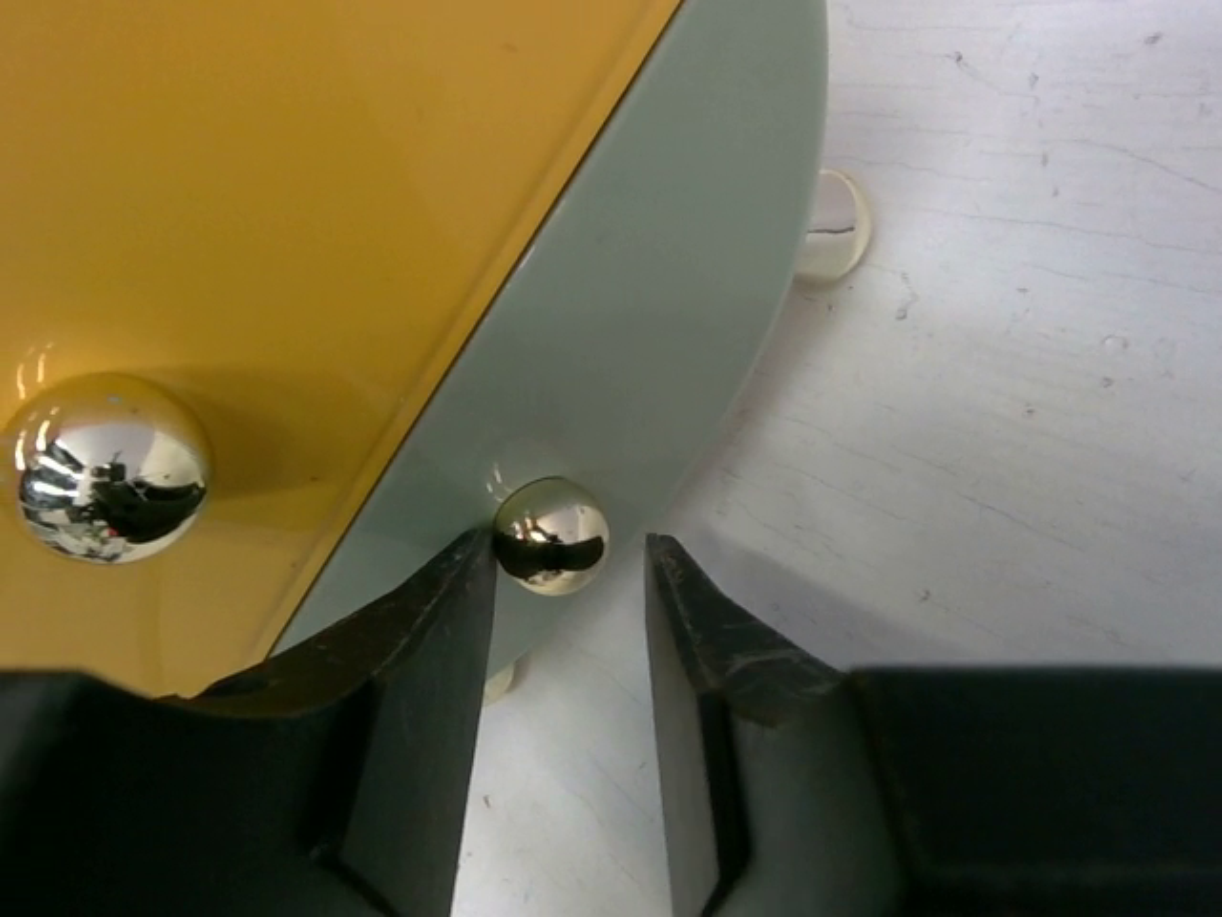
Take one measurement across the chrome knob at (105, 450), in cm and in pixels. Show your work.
True size ≈ 2.4 cm
Edges: (105, 375), (105, 562)
Size in pixels = 562 - 375 = 187 px
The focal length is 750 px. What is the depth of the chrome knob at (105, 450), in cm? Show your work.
Depth = focal length · true size / size in pixels = 750 · 2.4 / 187 = 9.6 cm
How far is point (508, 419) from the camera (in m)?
0.135
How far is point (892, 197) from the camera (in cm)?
17.4
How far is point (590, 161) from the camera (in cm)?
11.3
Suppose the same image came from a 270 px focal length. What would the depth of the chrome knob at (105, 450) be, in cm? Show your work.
Depth = focal length · true size / size in pixels = 270 · 2.4 / 187 = 3.5 cm
